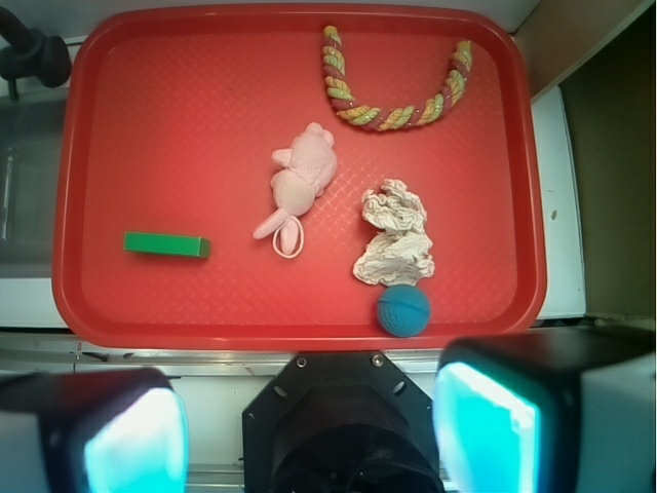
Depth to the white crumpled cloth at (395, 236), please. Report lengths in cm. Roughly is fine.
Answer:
27 cm
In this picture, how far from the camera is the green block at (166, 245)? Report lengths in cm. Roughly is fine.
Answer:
26 cm
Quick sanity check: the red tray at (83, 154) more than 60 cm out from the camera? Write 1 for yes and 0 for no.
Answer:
0
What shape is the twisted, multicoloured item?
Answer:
A U-shaped curve
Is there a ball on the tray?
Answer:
Yes, there is a ball on the tray.
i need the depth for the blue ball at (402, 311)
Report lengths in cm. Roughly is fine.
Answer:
27 cm
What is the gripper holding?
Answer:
Nothing
